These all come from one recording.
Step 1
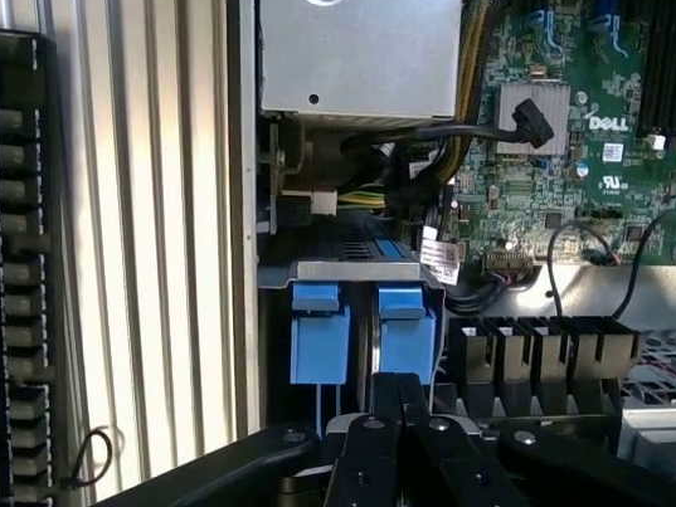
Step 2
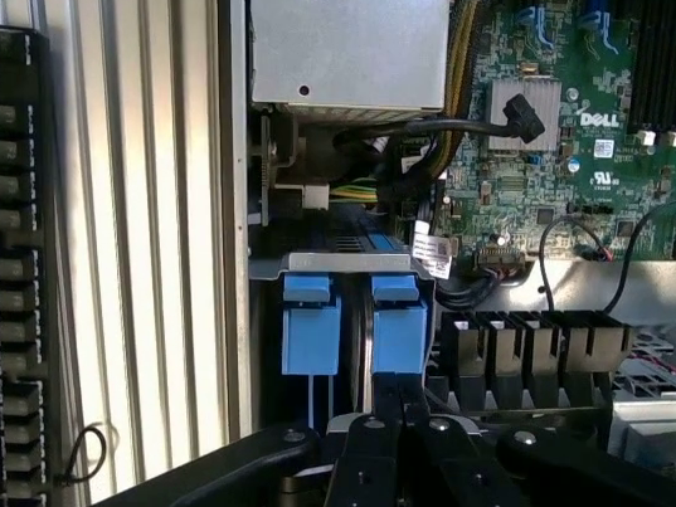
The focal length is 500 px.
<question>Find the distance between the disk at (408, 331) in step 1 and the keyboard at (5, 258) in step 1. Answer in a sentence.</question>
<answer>Between the disk at (408, 331) in step 1 and the keyboard at (5, 258) in step 1, the distance is 251 mm.</answer>
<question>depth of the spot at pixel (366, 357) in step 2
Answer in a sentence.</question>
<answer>The spot at pixel (366, 357) in step 2 lies at roughly 194 mm from the camera.</answer>
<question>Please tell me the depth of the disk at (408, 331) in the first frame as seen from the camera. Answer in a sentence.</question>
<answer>The disk at (408, 331) in the first frame lies at roughly 185 mm from the camera.</answer>
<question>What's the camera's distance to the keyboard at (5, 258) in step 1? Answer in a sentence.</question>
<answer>The range from the camera to the keyboard at (5, 258) in step 1 is 299 mm.</answer>
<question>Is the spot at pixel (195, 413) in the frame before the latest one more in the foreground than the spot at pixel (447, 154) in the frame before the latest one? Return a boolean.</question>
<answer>false</answer>
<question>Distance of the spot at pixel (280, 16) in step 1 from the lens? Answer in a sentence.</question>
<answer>The spot at pixel (280, 16) in step 1 has a depth from the camera of 150 mm.</answer>
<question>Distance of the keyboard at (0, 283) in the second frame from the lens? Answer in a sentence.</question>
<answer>Relative to the camera, the keyboard at (0, 283) in the second frame sits at a depth of 300 mm.</answer>
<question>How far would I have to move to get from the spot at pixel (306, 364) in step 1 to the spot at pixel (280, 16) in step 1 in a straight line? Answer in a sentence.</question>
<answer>The estimated distance from the spot at pixel (280, 16) in step 1 to the spot at pixel (306, 364) in step 1 is 119 mm.</answer>
